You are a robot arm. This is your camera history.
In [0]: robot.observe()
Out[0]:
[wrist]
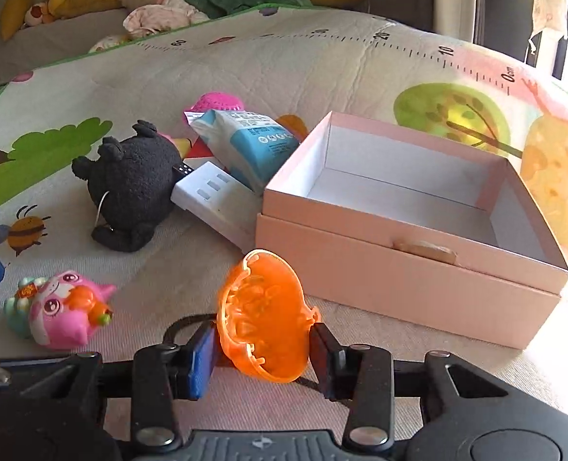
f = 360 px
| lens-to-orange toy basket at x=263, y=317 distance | 13.2 cm. |
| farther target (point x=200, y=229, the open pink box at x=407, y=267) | Point x=200, y=229. |
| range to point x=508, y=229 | 28.3 cm. |
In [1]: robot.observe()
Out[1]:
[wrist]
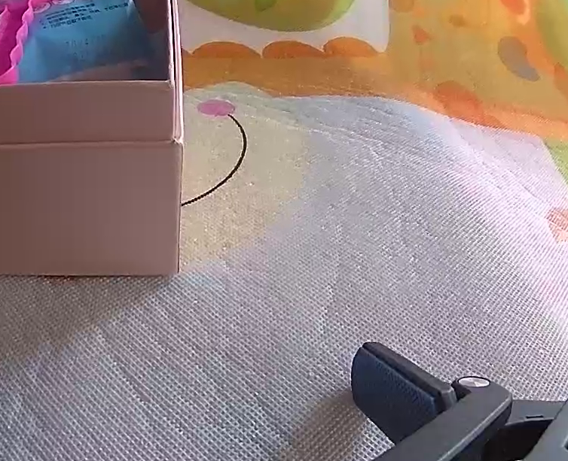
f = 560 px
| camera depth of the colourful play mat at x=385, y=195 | 23.6 cm. |
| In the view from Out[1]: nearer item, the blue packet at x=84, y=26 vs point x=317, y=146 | The blue packet at x=84, y=26. |
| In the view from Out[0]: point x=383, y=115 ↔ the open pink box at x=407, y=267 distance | 29.2 cm. |
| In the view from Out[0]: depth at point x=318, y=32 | 51.7 cm. |
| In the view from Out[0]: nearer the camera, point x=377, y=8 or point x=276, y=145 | Point x=276, y=145. |
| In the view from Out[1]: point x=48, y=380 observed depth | 14.6 cm. |
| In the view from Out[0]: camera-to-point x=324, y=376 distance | 10.3 cm. |
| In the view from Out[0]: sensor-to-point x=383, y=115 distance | 43.1 cm. |
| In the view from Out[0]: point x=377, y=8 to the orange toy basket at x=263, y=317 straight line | 117.9 cm. |
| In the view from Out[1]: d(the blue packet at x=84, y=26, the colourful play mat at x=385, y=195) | 14.1 cm. |
